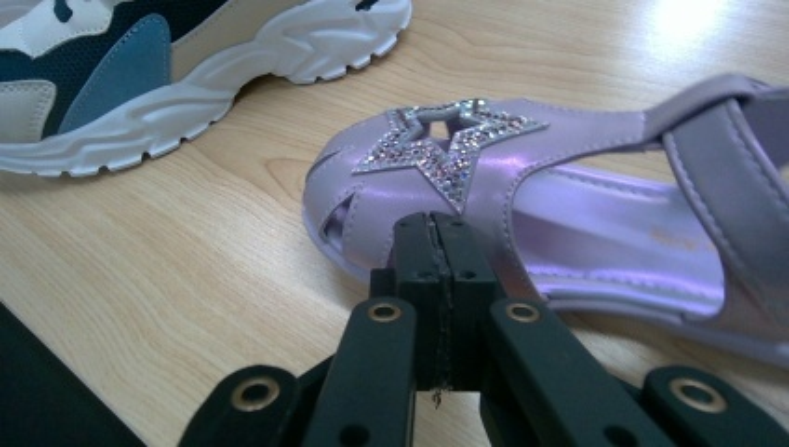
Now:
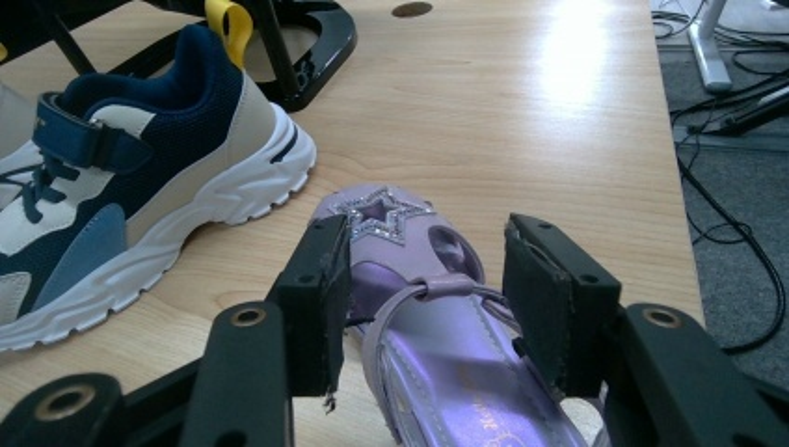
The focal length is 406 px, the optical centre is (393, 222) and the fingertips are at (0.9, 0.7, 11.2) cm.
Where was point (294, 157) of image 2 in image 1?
[386, 9]
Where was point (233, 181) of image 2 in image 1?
[307, 23]
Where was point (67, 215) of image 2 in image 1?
[102, 18]
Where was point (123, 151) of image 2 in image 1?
out of view
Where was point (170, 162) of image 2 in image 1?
out of view
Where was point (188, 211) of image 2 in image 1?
[248, 51]
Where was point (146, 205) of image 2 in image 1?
[197, 29]
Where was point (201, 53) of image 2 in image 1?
out of view
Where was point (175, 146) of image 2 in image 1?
out of view
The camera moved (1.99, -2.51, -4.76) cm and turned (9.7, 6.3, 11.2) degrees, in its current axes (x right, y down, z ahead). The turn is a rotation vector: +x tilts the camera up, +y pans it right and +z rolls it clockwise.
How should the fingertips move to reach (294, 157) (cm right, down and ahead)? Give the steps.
Match in image 1: (386, 9)
Lens distortion: small
With the camera's turn undone = (386, 9) rotated by (-9.7, -6.3, -11.2) degrees = (311, 97)
Shift in y = 97 − 157 = -60 px
Pixels from centre = 97 − 222 = -125 px
Depth = (focal length × move down − pixels from centre × move ahead) / shift = (406 × (-2.51) − (-125) × (-4.76)) / (-60) = (-1019.06 − 595) / (-60) = -1614.06 / (-60) = 26.9 cm
Right of the camera = (x − centre x) × depth / focal length = (294 − 393) × 26.9 / 406 = -6.6 cm
Down from the camera = (y − centre y) × depth / focal length = (157 − 222) × 26.9 / 406 = -4.3 cm
From the fingertips = (right, down, depth) − fingertips = (-6.6, -4.3, 26.9) − (0.9, 0.7, 11.2) = (-7.5, -5.0, 15.7) cm
Between the fingers? no
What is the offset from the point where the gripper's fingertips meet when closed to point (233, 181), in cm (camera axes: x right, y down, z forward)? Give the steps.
Match in image 1: (307, 23)
Lens distortion: small
With the camera's turn undone = (307, 23) rotated by (-9.7, -6.3, -11.2) degrees = (236, 121)
Shift in y = 121 − 181 = -60 px
Pixels from centre = 121 − 222 = -101 px
Depth = (focal length × move down − pixels from centre × move ahead) / shift = (406 × (-2.51) − (-101) × (-4.76)) / (-60) = (-1019.06 − 480.76) / (-60) = -1499.82 / (-60) = 25.0 cm
Right of the camera = (x − centre x) × depth / focal length = (233 − 393) × 25.0 / 406 = -9.9 cm
Down from the camera = (y − centre y) × depth / focal length = (181 − 222) × 25.0 / 406 = -2.5 cm
From the fingertips = (right, down, depth) − fingertips = (-9.9, -2.5, 25.0) − (0.9, 0.7, 11.2) = (-10.8, -3.2, 13.8) cm
Between the fingers? no
